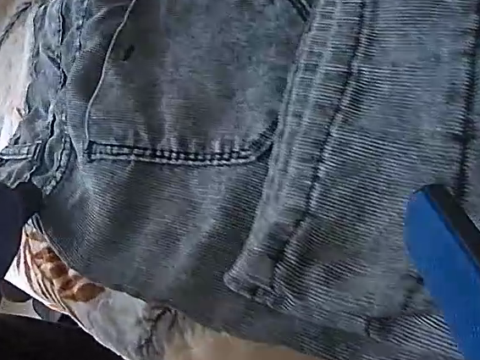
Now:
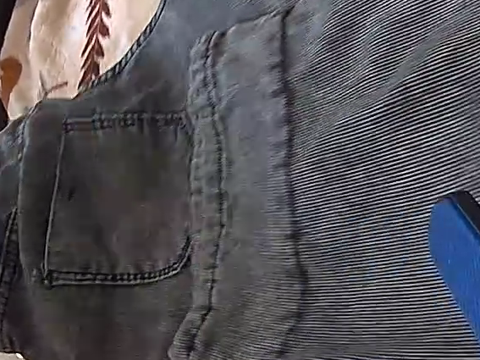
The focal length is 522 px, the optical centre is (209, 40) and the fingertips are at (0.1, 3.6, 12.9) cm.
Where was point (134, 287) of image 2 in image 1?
[174, 168]
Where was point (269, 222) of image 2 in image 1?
[428, 116]
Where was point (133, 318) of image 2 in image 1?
[162, 206]
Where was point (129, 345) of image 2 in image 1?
[146, 237]
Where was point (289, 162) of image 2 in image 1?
[474, 51]
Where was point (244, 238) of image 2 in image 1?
[380, 131]
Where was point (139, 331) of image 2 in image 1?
[166, 223]
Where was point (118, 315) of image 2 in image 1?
[144, 199]
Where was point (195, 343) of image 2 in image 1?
[287, 253]
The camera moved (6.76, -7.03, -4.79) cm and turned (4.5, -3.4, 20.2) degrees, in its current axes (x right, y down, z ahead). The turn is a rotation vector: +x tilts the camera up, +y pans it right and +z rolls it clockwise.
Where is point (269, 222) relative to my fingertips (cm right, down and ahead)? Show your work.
Match in image 1: (428, 116)
Lens distortion: significant, but it mostly cancels in the depth
Without the rotation = (428, 116) rotated by (-4.5, 3.4, -20.2) degrees = (488, 71)
Parallax in x = 488 − 269 = 219 px
Pixels from centre = 488 − 209 = 279 px
Depth = (focal length × move right − pixels from centre × move ahead) ÷ parallax = (522 × 6.76 − 279 × (-4.79)) ÷ 219 = (3528.72 − (-1336.41)) ÷ 219 = 4865.13 ÷ 219 = 22.2 cm
Right of the camera ≈ 2.7 cm
Down from the camera ≈ 8.1 cm
From the fingertips = (right, down, depth) − fingertips = (2.7, 8.1, 22.2) − (0.1, 3.6, 12.9) = (2.6, 4.5, 9.3) cm
Between the fingers? no
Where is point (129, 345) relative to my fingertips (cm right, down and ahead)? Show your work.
Match in image 1: (146, 237)
Lens distortion: too large to triangulate
Depth by eye ≈ 24.9 cm
Right of the camera ≈ -4.4 cm
Down from the camera ≈ 16.7 cm
From the fingertips = (right, down, depth) − fingertips = (-4.4, 16.7, 24.9) − (0.1, 3.6, 12.9) = (-4.5, 13.1, 12.0) cm
Between the fingers? no
